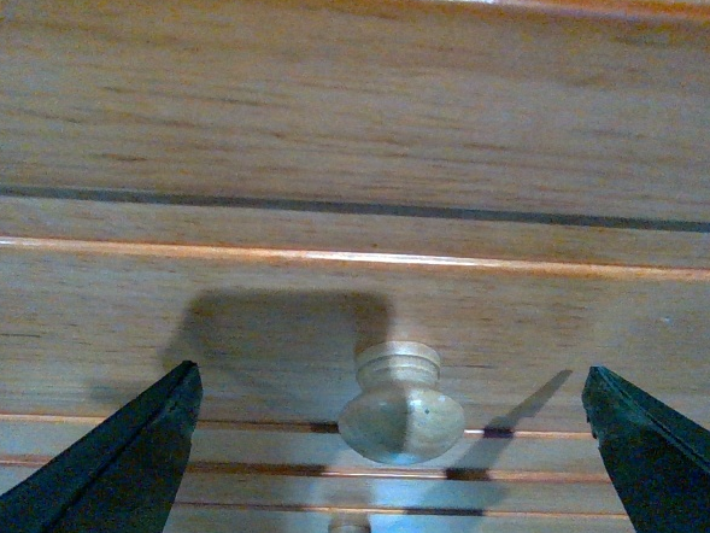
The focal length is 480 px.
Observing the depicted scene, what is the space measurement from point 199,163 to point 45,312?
5.1cm

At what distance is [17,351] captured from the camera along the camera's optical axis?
0.102 meters

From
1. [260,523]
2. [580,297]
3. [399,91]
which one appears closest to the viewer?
[399,91]

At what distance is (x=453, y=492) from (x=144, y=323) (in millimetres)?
128

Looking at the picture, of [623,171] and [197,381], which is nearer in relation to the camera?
[623,171]

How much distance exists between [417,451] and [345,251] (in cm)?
4.6

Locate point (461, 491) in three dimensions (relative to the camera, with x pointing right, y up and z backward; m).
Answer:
(0.038, -0.080, -0.168)

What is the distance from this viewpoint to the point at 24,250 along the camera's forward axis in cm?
8.0

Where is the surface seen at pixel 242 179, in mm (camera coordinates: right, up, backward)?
(-16, 13, -70)

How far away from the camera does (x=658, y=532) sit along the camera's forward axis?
0.267 ft

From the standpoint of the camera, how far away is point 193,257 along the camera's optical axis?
0.269 ft

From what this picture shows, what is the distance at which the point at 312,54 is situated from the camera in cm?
5.8

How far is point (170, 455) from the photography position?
85 mm

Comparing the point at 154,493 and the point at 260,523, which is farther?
the point at 260,523

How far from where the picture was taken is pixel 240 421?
0.421 feet

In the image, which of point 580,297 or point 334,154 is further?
point 580,297

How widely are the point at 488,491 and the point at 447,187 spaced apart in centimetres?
13.8

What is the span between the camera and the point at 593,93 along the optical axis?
6.2 centimetres

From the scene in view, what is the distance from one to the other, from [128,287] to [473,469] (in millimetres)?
123

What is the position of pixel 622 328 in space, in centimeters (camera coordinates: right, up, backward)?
(5.4, -1.3, -9.8)

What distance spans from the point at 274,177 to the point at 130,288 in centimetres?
3.8

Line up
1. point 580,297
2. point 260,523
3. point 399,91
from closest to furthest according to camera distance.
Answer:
point 399,91, point 580,297, point 260,523

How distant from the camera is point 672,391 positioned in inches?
4.57
